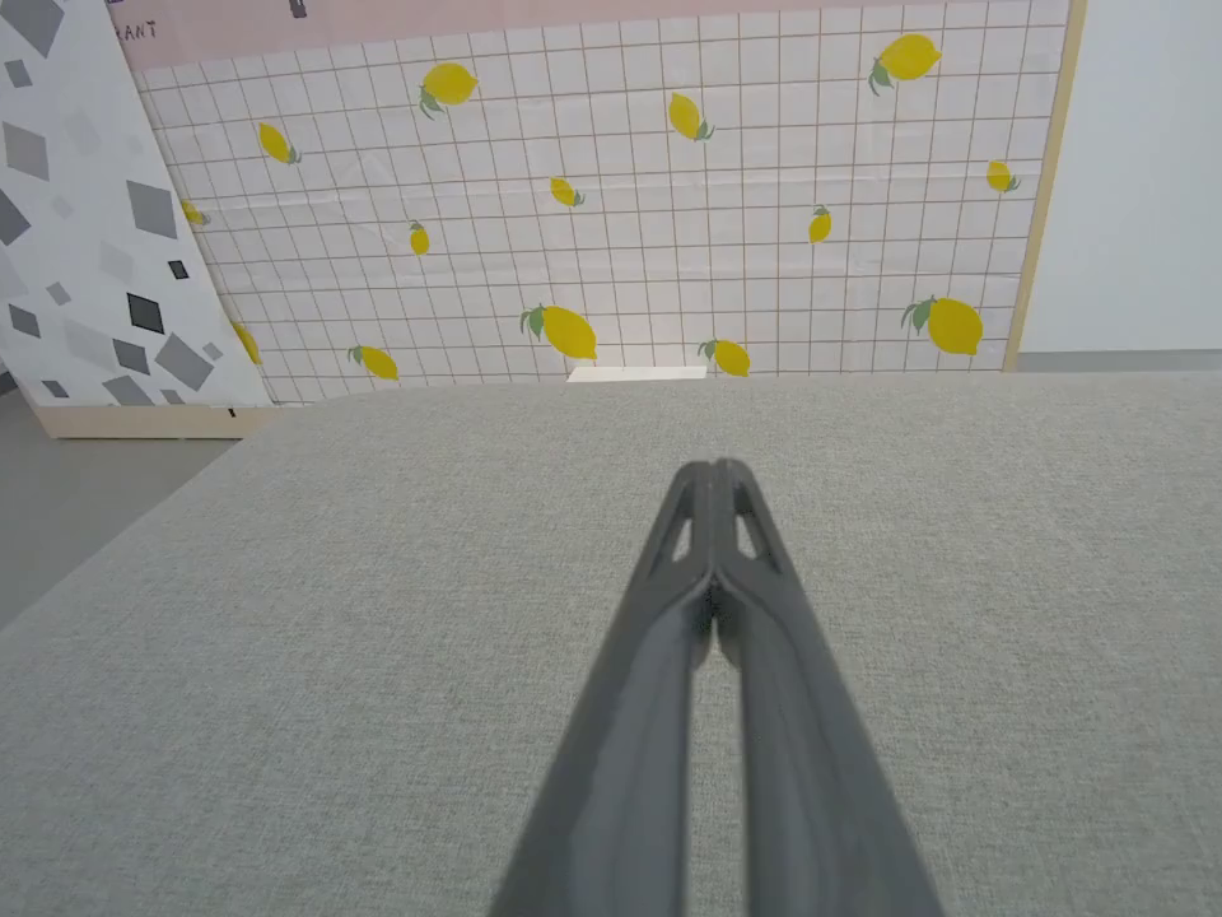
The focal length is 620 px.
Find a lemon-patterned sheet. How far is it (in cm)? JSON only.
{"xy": [722, 192], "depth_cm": 86.7}
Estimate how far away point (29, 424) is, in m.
1.38
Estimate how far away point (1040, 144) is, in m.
0.80
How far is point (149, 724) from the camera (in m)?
0.23
